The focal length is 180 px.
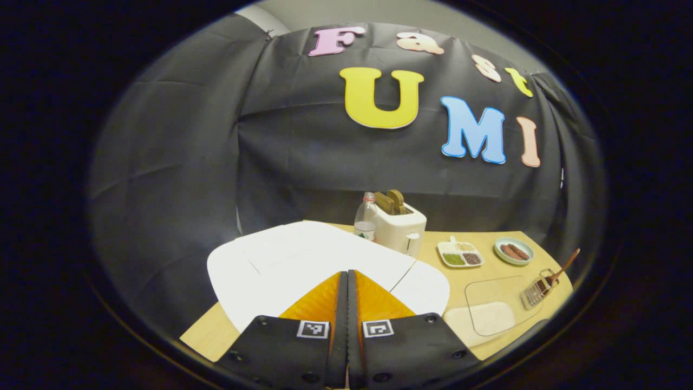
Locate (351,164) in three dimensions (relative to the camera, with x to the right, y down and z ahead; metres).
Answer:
(0.015, -0.151, 0.677)

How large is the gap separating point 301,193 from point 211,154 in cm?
47.4

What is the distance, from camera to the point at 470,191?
2.016 ft

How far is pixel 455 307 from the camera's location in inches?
11.27

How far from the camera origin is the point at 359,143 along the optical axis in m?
0.65

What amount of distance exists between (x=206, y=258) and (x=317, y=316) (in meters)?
0.80

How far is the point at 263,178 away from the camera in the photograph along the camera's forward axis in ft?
2.47

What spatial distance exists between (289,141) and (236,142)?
31.7 centimetres

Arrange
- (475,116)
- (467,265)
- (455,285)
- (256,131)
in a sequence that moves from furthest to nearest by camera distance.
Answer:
(256,131), (475,116), (467,265), (455,285)

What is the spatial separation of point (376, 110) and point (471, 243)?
739 millimetres

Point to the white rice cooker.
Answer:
[303,260]

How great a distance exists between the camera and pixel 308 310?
0.271 ft

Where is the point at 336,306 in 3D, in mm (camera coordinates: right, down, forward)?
(-7, 77, 89)

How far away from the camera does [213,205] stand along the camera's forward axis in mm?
610

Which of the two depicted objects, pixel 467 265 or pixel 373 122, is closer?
pixel 467 265

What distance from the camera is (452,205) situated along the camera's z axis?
0.65 m

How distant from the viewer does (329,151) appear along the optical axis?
2.218ft

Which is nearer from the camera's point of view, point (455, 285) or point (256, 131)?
point (455, 285)
